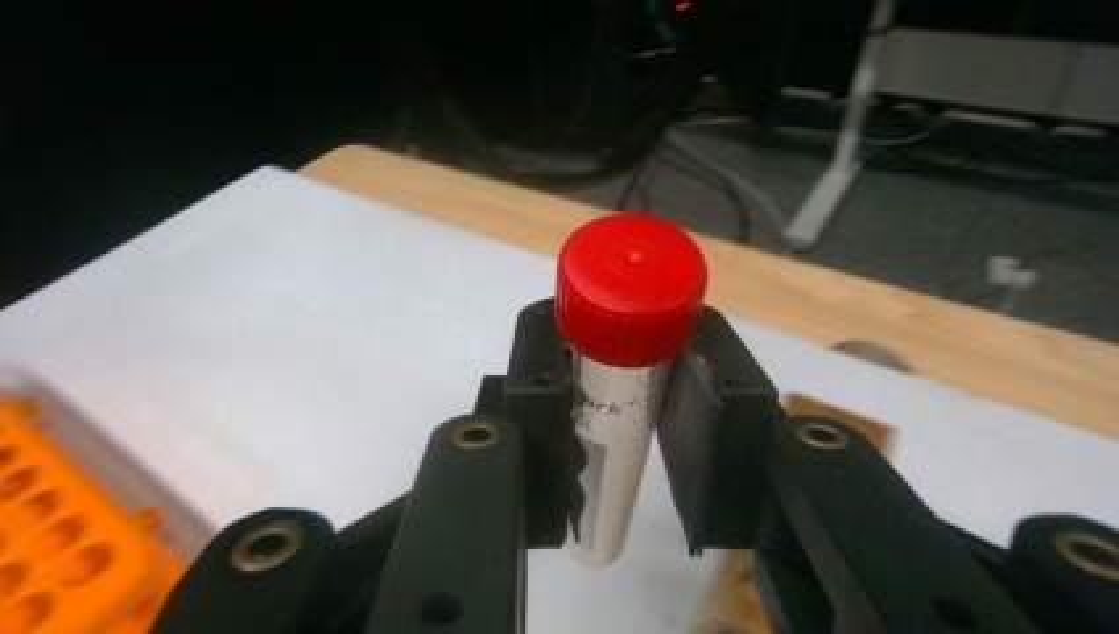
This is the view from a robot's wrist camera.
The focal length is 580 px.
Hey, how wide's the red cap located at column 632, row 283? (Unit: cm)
1.8 centimeters.
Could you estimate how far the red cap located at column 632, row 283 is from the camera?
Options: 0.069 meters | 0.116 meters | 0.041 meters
0.069 meters
